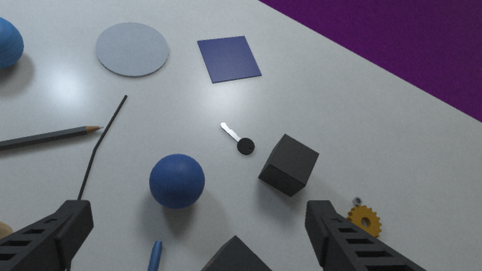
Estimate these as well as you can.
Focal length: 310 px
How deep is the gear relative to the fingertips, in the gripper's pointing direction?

That'd be 187 mm.

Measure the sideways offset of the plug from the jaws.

Roughly 58 mm left for the plug.

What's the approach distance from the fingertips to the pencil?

About 191 mm, forward only.

